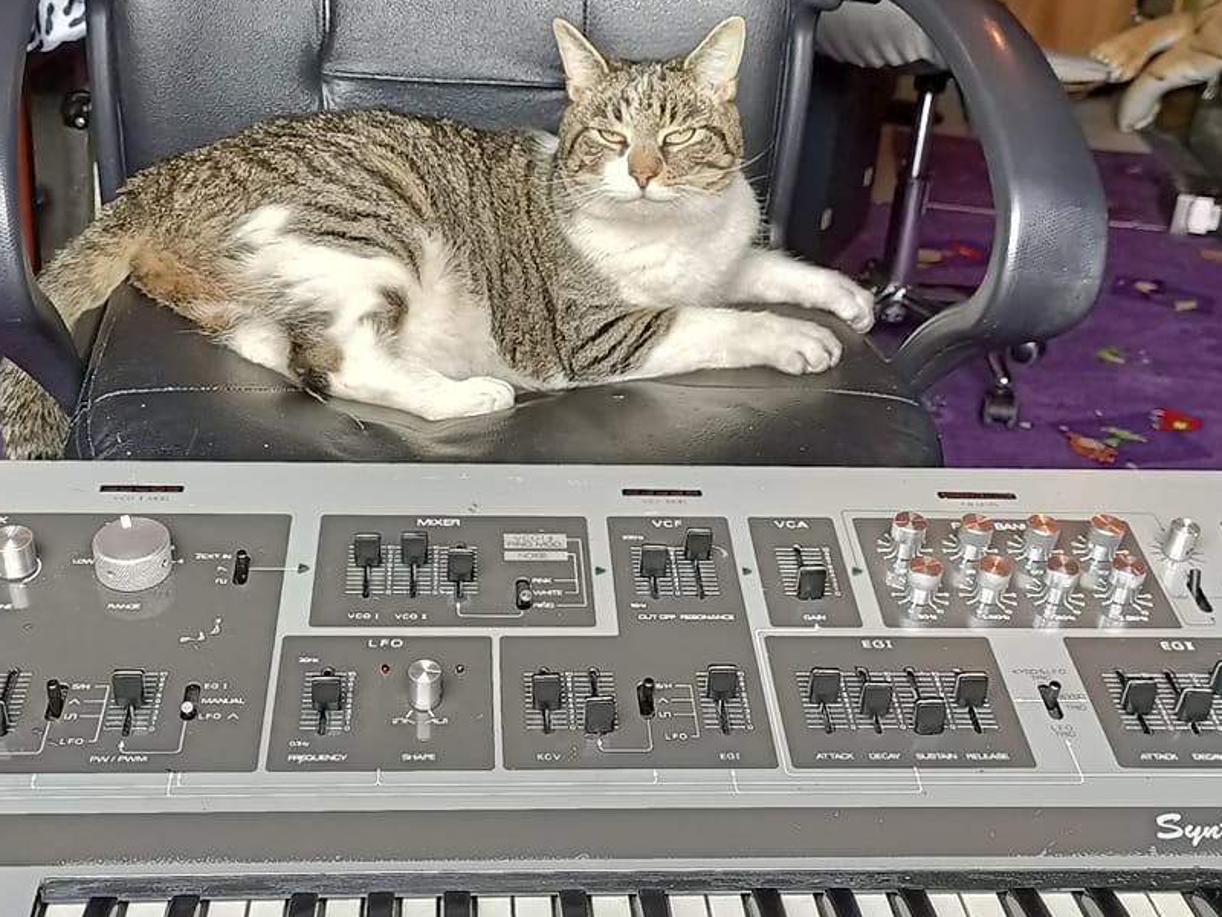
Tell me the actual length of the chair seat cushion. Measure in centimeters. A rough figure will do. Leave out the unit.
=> 44
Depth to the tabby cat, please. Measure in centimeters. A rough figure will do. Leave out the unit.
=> 129
